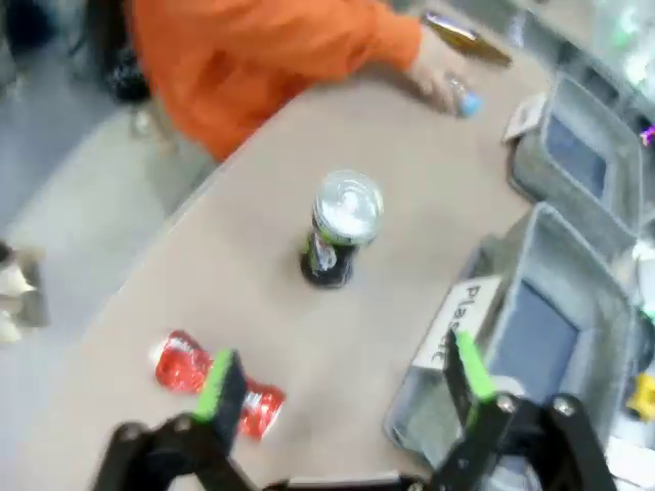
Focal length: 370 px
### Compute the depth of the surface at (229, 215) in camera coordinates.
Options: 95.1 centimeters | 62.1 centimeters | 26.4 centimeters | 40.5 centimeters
40.5 centimeters

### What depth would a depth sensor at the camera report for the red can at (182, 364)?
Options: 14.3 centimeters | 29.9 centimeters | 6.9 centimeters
29.9 centimeters

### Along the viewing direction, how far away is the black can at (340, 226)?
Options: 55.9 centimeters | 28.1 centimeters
28.1 centimeters

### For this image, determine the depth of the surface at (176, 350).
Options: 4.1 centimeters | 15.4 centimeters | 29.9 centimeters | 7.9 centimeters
29.9 centimeters

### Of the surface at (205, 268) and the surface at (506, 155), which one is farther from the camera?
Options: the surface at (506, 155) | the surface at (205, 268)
the surface at (506, 155)

